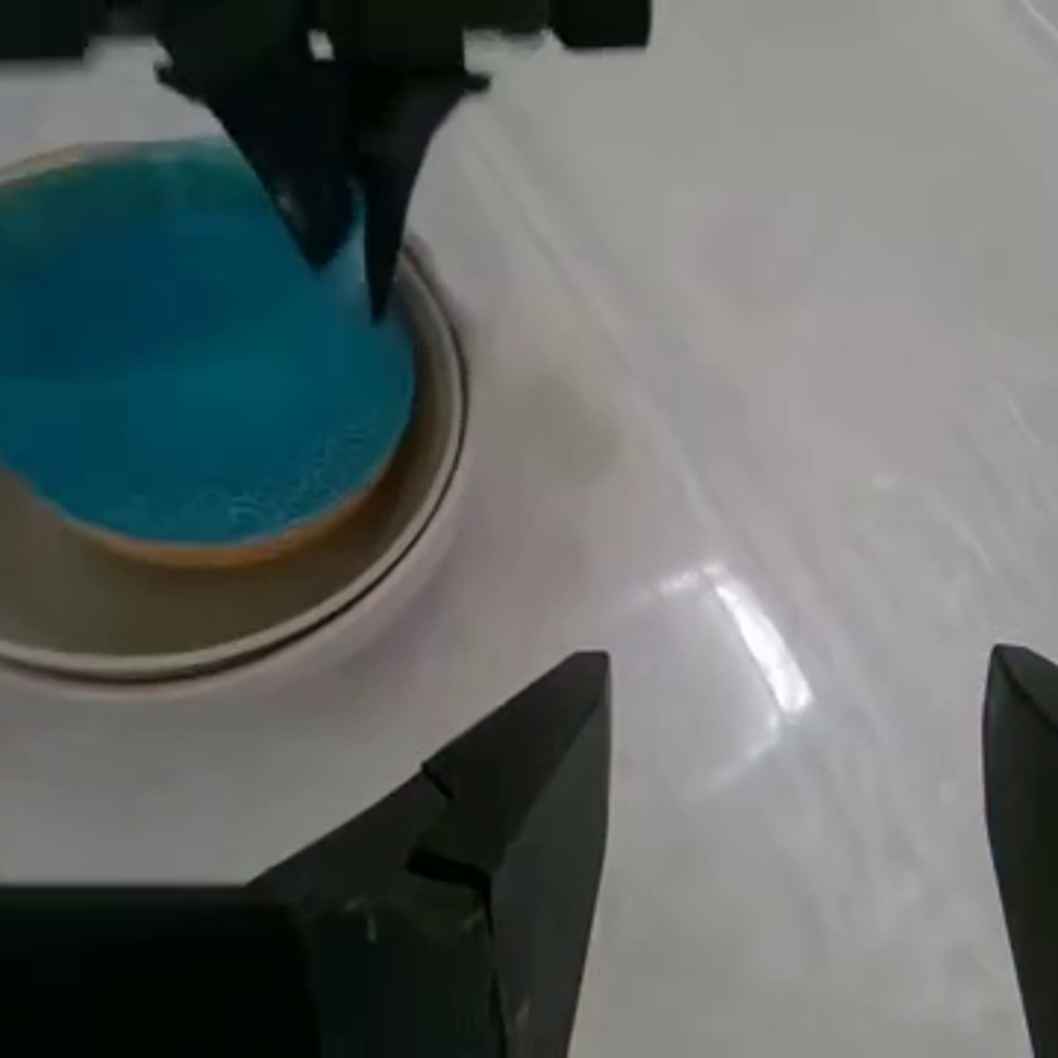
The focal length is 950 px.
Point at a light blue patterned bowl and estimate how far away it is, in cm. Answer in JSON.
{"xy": [180, 377], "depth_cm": 29.0}
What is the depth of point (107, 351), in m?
0.290
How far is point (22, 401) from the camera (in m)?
0.278
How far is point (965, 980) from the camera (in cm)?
32.2
